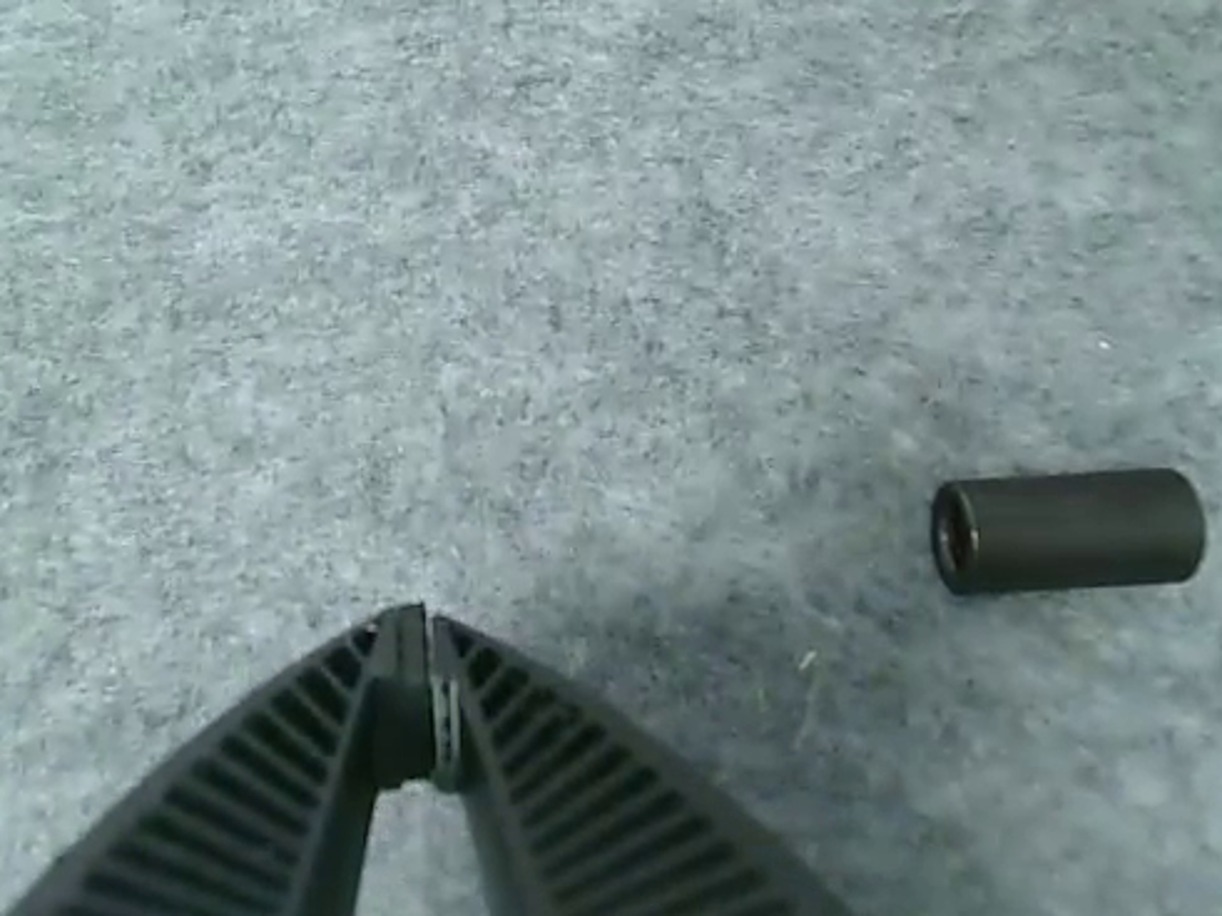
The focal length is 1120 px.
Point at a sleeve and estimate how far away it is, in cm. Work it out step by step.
Pixel: (1071, 531)
Endpoints: (1065, 473), (1072, 587)
Size in the image = √((1072 − 1065)² + (587 − 473)²) = 114 px
Physical size ≈ 1.7 cm
Distance from the camera = focal length × physical size ÷ size in the image = 1120 × 1.7 ÷ 114 = 16.7 cm
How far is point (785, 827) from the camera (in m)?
0.167
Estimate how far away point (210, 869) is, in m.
0.085
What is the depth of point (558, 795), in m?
0.099
